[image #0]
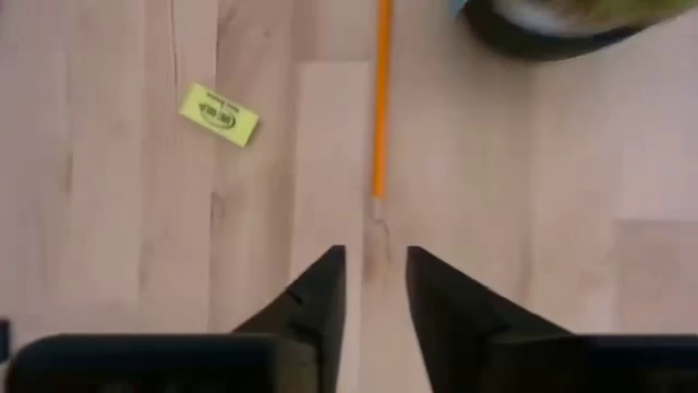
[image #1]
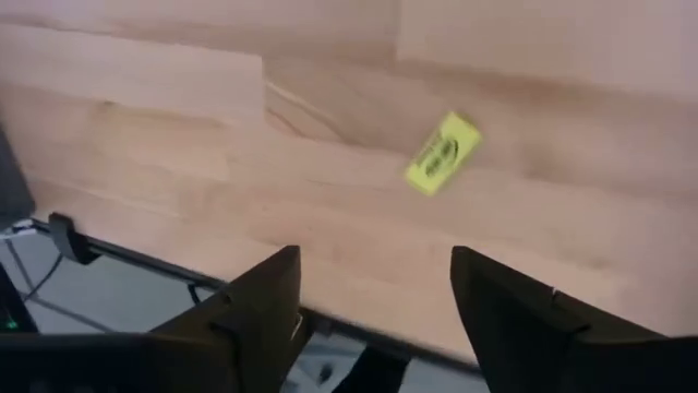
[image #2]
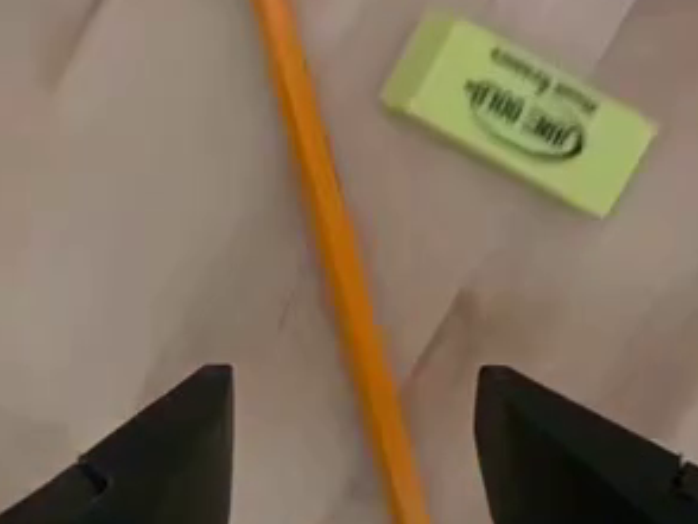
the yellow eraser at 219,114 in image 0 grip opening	2.0 centimeters
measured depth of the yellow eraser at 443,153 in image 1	19.4 centimeters
